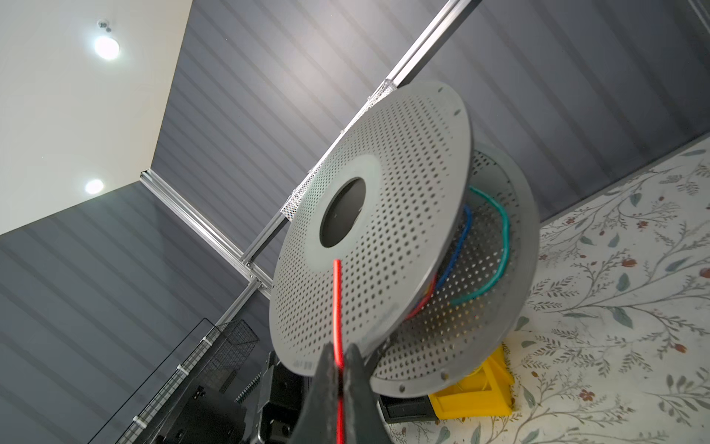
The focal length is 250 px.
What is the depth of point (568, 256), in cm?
45.8
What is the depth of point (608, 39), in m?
0.424
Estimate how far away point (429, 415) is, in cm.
42.0
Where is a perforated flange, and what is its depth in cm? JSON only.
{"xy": [405, 148], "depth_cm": 15.8}
